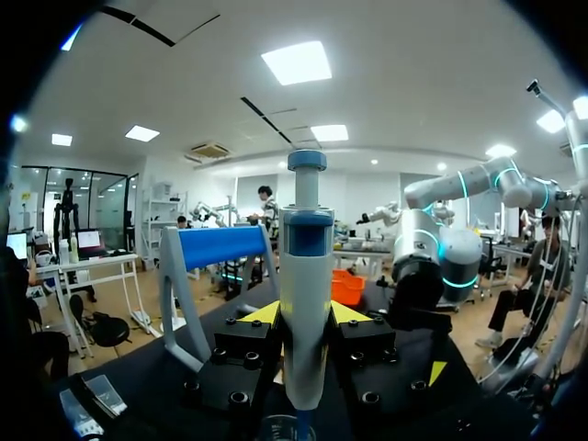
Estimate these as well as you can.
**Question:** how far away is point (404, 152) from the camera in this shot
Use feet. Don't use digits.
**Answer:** eleven feet

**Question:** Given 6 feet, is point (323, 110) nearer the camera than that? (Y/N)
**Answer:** N

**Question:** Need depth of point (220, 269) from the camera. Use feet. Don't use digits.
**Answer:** ten feet

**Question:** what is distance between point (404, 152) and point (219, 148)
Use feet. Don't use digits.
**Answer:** thirteen feet

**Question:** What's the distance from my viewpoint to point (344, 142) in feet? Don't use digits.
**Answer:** twelve feet

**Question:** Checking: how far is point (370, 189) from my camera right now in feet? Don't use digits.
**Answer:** seventeen feet

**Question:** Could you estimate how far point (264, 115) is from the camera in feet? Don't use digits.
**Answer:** eight feet

